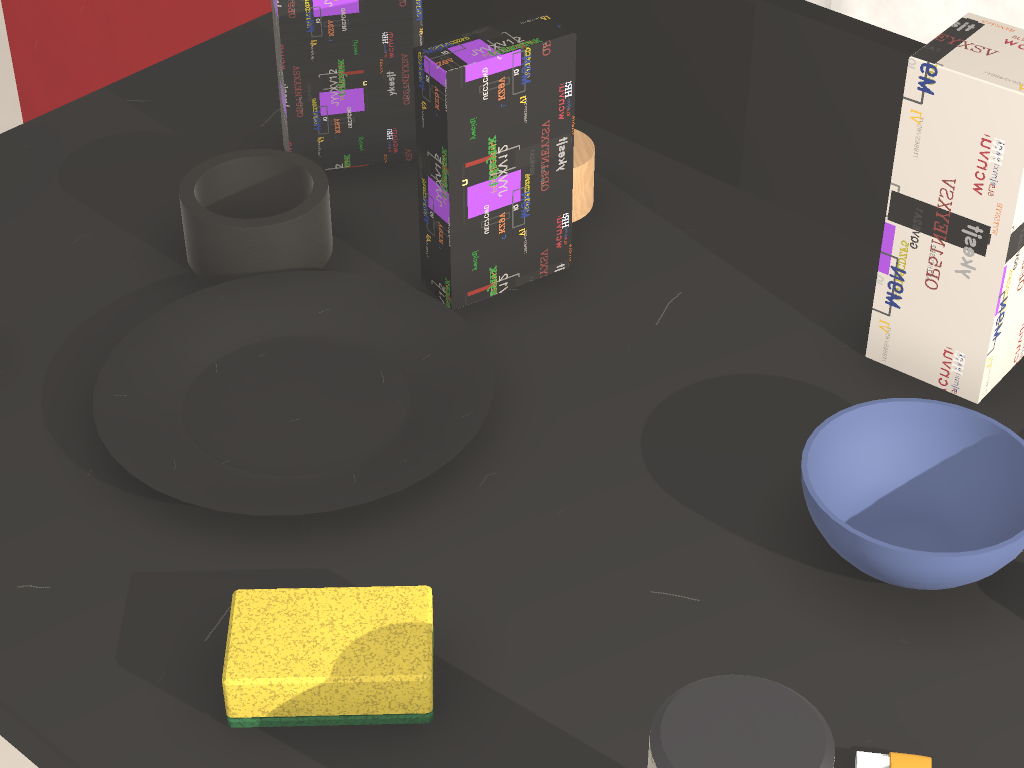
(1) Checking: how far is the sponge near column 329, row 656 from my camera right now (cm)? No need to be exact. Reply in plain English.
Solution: Roughly 88 centimetres from the viewpoint.
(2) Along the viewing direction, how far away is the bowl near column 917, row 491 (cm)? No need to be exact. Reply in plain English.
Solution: I'd estimate 102 centimetres.
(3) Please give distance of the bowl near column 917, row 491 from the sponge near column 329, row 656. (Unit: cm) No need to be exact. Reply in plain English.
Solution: They're about 34 centimetres apart.
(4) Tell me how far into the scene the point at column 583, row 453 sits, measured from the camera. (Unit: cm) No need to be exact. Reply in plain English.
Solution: 105 centimetres.
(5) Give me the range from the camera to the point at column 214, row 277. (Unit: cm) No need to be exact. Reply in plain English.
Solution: Roughly 118 centimetres.
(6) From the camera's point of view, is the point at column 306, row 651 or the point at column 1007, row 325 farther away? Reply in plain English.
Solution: The point at column 1007, row 325 is the more distant one.
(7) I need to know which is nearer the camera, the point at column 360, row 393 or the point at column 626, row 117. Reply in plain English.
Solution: Pretty sure it's the point at column 360, row 393.
